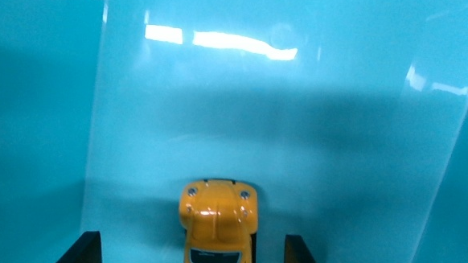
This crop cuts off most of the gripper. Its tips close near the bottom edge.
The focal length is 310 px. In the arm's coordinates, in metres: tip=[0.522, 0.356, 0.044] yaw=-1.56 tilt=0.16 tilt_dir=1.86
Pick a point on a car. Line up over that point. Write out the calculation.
Car: pixel (217, 260)
Where the gripper would land: (201, 235)
Error right in the image ~ 0.011 m
Error up in the image ~ -0.013 m
Image right, in the arm's axes = (cos(yaw), sin(yaw)) = (cos(-1.56), sin(-1.56)) = (0.011, -1.000)
Image up, in the arm's axes = (-sin(yaw), cos(yaw)) = (1.000, 0.011)
Move = error right * image right + error up * image up = 0.011 * (0.011, -1.000) + (-0.013) * (1.000, 0.011) = (-0.013, -0.011) m
Target = tip + move = (0.522, 0.356) + (-0.013, -0.011) = (0.509, 0.345) m
Distance to move = sqrt((-0.013)**2 + (-0.011)**2) = 0.017 m
Lined up before moving (within 0.02 m)? 0.017 < 0.02, so yes
